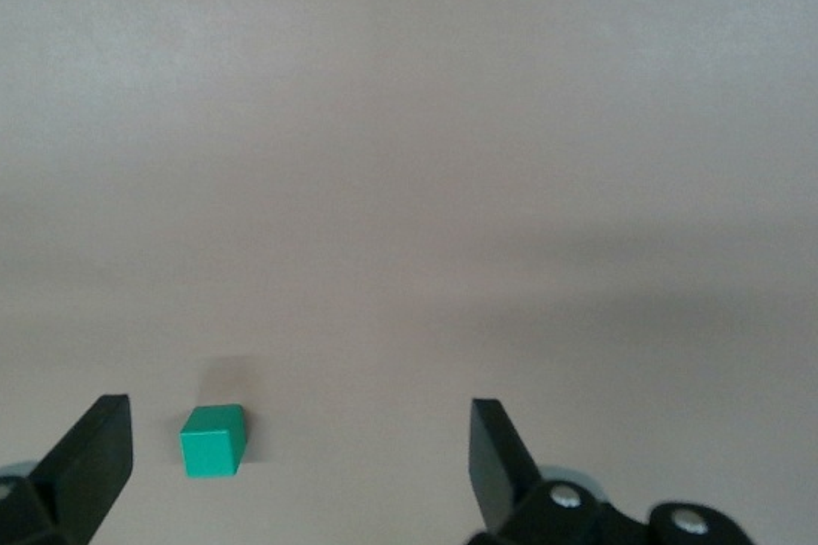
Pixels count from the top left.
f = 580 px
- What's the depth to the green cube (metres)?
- About 0.546 metres.
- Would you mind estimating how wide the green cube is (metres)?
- It's about 0.063 metres across.
